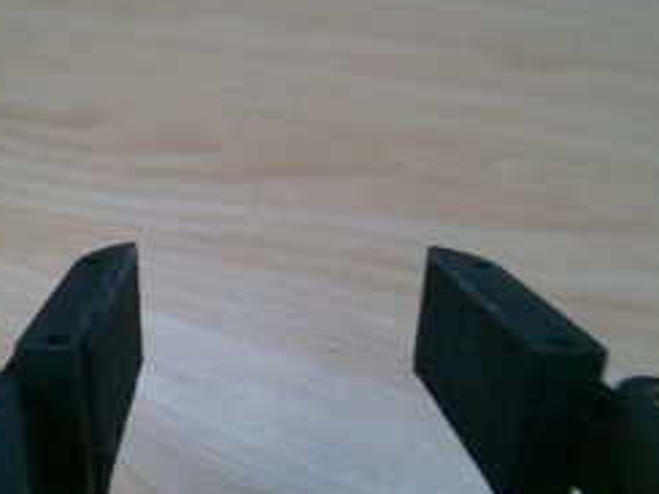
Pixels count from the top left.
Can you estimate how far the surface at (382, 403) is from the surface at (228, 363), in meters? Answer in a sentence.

I get 0.044 meters.

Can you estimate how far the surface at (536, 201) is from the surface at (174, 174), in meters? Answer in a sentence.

I get 0.131 meters.

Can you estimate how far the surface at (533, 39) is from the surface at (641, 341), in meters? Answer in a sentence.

I get 0.174 meters.

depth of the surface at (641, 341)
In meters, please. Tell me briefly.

Depth: 0.182 meters.

